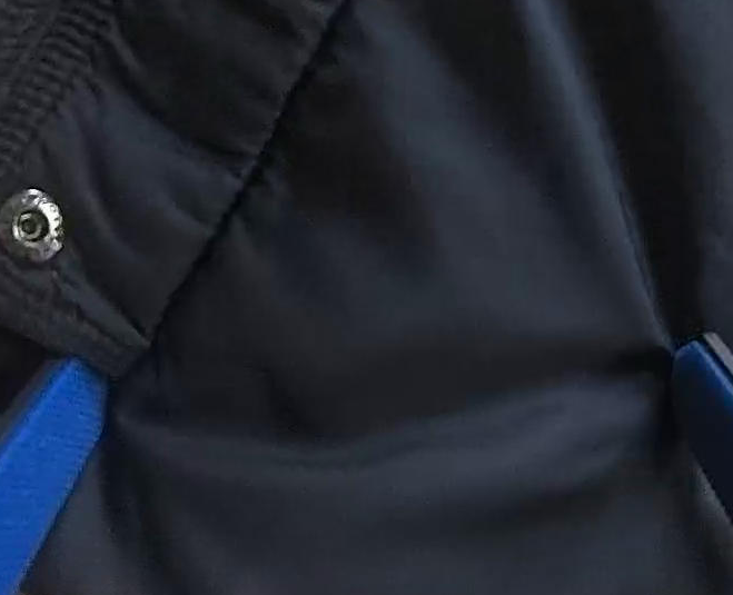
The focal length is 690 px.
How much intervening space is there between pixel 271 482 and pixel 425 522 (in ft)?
0.079

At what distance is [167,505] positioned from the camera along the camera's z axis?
0.346 ft

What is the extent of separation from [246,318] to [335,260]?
16 mm

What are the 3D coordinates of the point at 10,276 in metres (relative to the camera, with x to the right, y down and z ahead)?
(-0.056, -0.001, 0.098)

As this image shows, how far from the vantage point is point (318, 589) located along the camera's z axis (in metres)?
0.100

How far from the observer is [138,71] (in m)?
0.099

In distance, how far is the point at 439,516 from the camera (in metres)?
0.101

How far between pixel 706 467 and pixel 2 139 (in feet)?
0.402

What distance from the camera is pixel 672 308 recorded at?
105 millimetres

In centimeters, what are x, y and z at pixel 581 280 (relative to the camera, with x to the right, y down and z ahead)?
(3.2, -0.2, 10.0)

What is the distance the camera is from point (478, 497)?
10.1 centimetres

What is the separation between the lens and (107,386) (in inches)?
4.29

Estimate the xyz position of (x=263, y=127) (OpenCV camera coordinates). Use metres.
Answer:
(-0.016, -0.025, 0.099)

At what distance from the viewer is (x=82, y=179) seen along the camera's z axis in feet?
0.324

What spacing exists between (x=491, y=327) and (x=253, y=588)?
0.181 ft

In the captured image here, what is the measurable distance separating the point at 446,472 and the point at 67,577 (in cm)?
6.7

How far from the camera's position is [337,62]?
0.097 meters

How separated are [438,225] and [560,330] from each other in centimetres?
2.5
